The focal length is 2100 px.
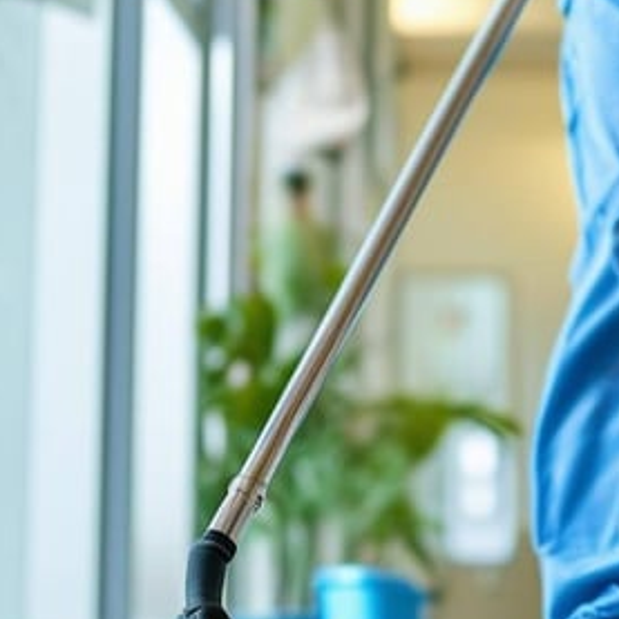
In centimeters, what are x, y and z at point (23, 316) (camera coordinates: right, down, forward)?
(-29, 1, 215)

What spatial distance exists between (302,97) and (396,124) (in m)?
3.79

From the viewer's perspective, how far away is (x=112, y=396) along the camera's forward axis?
2.46 metres

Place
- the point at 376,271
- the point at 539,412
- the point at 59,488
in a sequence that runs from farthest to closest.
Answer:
the point at 59,488 > the point at 539,412 > the point at 376,271

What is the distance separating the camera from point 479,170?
7.66 m

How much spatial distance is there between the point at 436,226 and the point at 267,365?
453cm

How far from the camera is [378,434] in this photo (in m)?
4.08

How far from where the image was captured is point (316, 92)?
4.16 m

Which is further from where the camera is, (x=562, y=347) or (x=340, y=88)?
(x=340, y=88)

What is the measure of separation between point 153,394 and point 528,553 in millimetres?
4146

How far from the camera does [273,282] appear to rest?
12.3 ft

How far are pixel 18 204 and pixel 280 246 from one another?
1648mm

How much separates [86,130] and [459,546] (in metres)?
4.78

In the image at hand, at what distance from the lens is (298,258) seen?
3731mm

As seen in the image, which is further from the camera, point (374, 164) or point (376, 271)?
point (374, 164)

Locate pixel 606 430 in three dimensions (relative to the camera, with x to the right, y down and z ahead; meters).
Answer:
(0.23, 0.09, 1.60)

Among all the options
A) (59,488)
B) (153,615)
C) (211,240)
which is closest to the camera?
(59,488)

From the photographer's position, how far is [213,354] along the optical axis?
3.15 meters

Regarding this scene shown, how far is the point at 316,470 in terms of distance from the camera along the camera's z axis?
384cm

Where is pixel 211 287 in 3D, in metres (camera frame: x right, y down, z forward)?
(-0.16, -0.04, 3.51)

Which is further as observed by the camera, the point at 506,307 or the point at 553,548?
the point at 506,307

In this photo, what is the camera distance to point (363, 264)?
1.40 meters

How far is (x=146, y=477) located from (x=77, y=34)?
2.73ft
